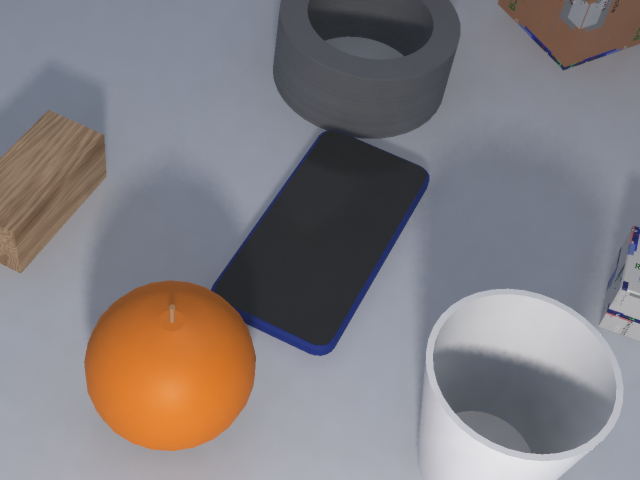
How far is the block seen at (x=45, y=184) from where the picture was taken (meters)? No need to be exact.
0.54 m
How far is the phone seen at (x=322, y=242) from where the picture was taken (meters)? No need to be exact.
0.57 m
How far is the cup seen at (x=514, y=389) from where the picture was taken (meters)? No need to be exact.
0.50 m
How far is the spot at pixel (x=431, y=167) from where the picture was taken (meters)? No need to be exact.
0.63 m
